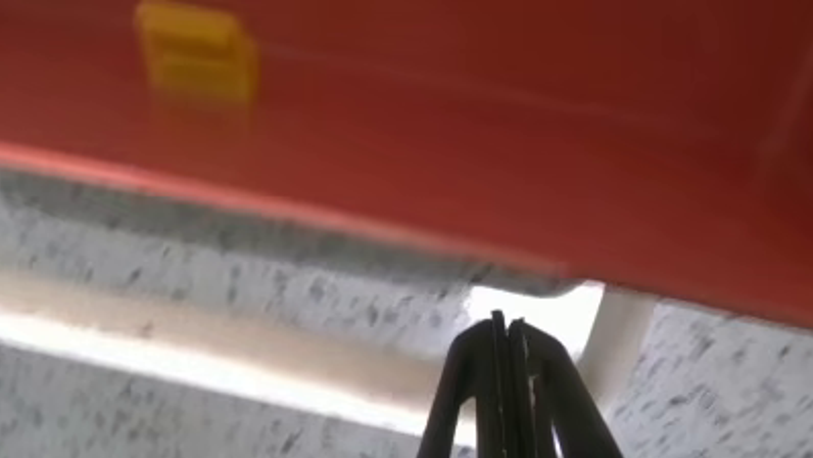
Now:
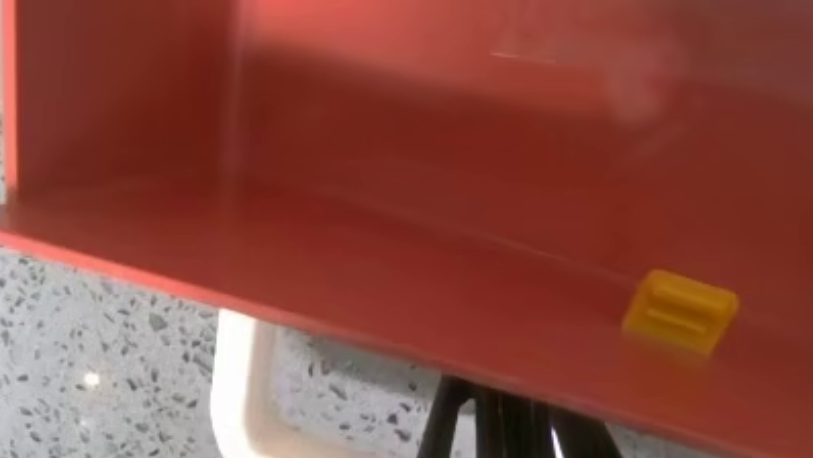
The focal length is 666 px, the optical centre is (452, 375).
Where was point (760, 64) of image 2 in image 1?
out of view
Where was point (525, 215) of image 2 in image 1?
out of view
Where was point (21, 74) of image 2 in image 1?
out of view
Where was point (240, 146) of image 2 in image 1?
out of view
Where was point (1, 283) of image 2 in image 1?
out of view
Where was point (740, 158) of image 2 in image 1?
out of view
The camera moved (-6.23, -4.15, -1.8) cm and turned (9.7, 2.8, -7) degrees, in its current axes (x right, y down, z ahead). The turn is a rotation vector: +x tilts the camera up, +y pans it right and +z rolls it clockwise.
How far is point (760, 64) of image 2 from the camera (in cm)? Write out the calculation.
Same point in image 1: out of view, so can't triangulate
Estimated depth: about 12.2 cm
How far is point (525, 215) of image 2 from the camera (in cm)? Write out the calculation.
Same point in image 1: out of view, so can't triangulate
Estimated depth: about 13.9 cm
